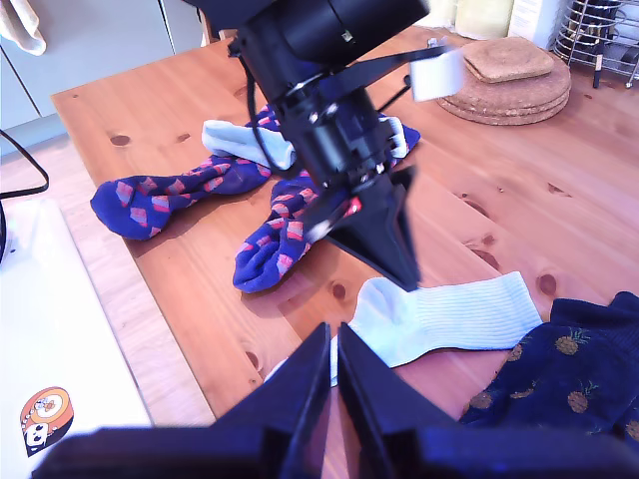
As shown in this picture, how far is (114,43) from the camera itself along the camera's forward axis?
79.20 inches

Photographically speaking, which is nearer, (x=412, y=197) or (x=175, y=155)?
(x=412, y=197)

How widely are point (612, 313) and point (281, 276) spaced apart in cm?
25.9

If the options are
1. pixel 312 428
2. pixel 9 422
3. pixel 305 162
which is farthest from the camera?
pixel 9 422

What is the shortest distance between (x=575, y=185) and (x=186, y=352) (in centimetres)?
43.3

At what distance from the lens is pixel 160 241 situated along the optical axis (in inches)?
18.51

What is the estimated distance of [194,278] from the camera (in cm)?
43.3

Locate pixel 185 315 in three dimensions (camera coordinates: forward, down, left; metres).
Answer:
(0.404, 0.066, 0.126)

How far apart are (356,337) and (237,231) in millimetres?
373

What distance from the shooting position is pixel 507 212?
18.55 inches

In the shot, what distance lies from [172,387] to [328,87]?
1114 mm

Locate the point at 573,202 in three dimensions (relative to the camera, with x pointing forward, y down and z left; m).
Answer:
(0.476, -0.042, -0.259)

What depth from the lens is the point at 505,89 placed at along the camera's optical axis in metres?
0.58

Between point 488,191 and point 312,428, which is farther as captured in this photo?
point 488,191

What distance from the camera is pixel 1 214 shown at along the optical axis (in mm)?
456

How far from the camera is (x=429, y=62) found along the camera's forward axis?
0.783ft

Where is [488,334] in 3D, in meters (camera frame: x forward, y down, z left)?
(0.371, 0.076, -0.133)

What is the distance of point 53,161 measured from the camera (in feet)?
6.48

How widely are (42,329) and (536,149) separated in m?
0.55

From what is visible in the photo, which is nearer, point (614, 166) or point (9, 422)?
point (9, 422)

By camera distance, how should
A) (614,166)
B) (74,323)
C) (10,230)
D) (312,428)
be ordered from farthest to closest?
(614,166) > (10,230) > (74,323) > (312,428)

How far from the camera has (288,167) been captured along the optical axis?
0.51 meters

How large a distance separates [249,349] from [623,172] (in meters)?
0.45
